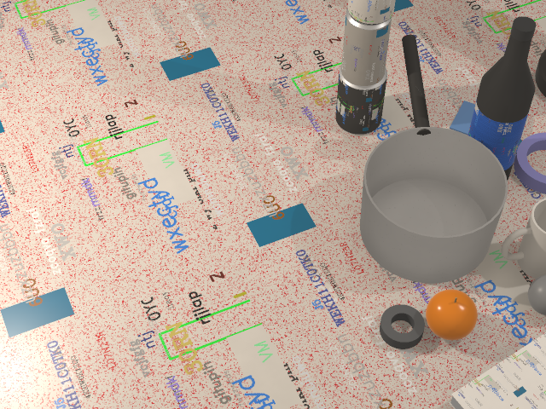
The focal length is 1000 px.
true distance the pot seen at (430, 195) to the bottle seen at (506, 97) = 0.2 m
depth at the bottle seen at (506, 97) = 1.4 m
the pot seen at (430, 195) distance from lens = 1.5 m
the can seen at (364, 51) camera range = 1.4 m
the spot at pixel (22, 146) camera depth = 1.6 m
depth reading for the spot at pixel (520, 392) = 1.3 m
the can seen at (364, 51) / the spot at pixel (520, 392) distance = 0.5 m
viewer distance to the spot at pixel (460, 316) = 1.3 m
